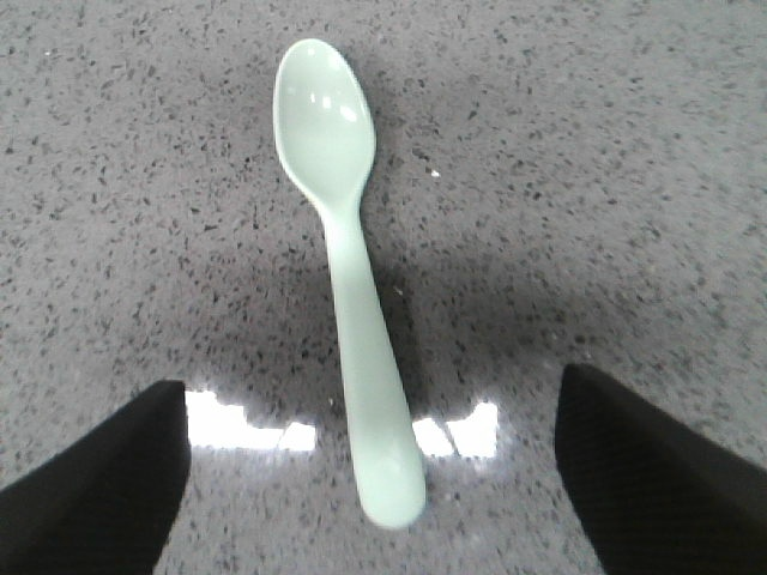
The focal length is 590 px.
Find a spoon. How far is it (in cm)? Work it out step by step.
Pixel: (324, 125)
Edge pixels: (305, 39), (402, 526)
Size in the image = sqrt((402 - 305)^2 + (526 - 39)^2) = 497 px
Physical size ≈ 16.2 cm
Depth = focal length * physical size / size in the image = 590 * 16.2 / 497 = 19.2 cm
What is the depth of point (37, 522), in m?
0.069
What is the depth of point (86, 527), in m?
0.080
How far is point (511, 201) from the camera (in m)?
0.207
